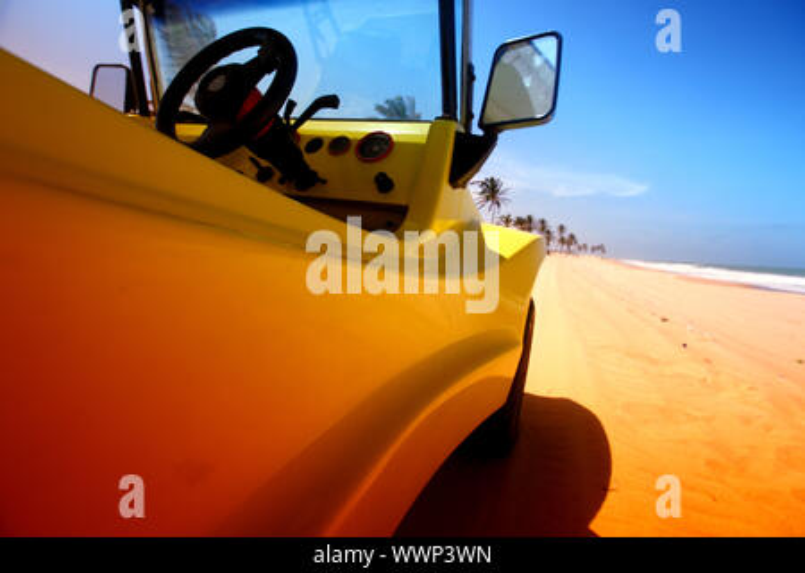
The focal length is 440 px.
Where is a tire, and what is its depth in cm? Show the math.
Location: (510, 410)
Endpoints: (489, 455), (532, 301)
Size in pixels = sqrt((532 - 489)**2 + (455 - 301)**2) = 160 px
Actual size ~ 49.5 cm
Distance from the camera = focal length * actual size / size in pixels = 440 * 49.5 / 160 = 136.1 cm
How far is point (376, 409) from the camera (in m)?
0.620
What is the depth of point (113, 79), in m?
1.529
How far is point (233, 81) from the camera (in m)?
0.780
